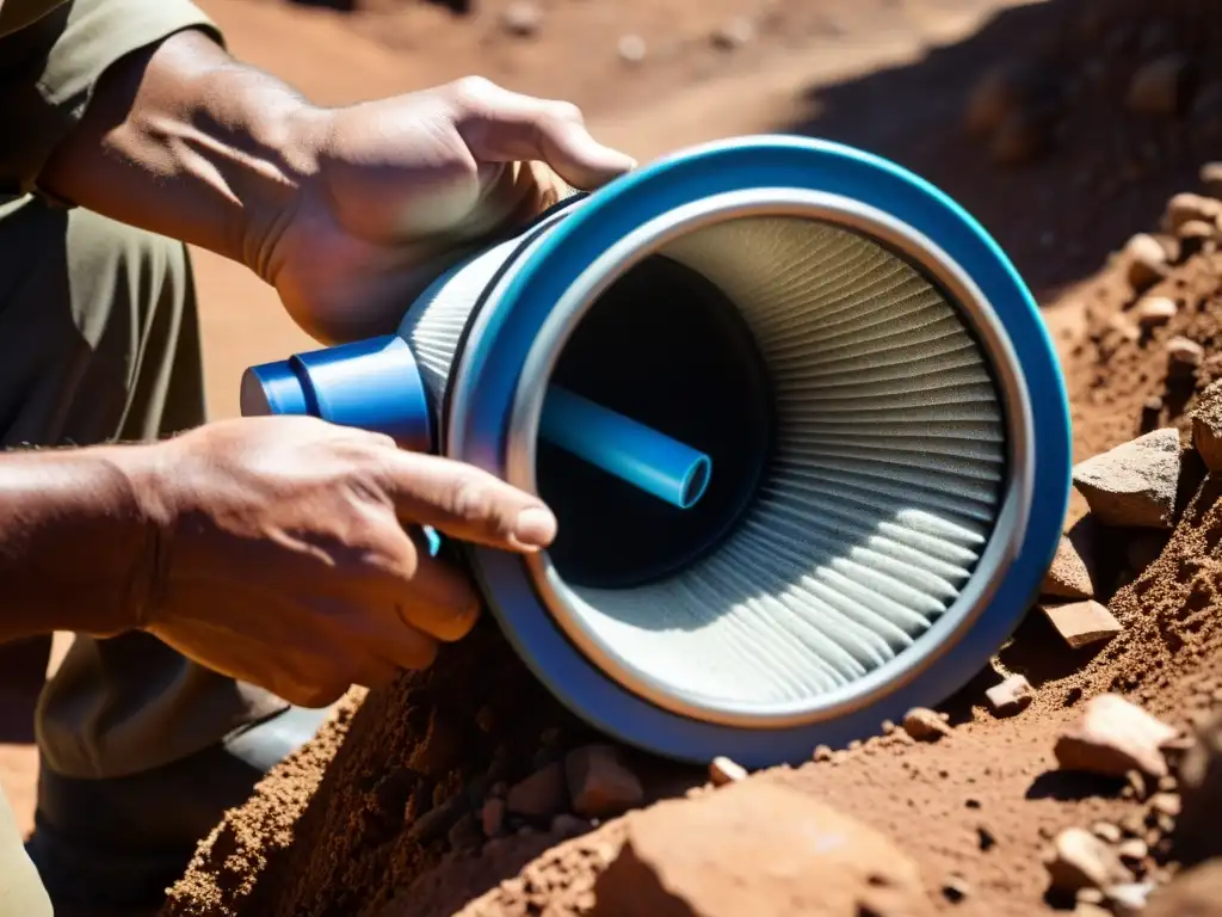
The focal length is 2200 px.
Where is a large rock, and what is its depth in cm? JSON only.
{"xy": [1133, 480], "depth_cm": 85.0}
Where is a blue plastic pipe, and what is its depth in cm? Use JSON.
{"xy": [624, 448], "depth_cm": 78.8}
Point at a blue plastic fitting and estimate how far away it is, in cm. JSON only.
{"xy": [347, 389], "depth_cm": 75.4}
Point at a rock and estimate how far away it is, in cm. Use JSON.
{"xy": [1115, 740], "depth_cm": 69.8}
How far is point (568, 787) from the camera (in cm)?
77.1
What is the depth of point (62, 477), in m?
0.717
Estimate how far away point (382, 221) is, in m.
0.857
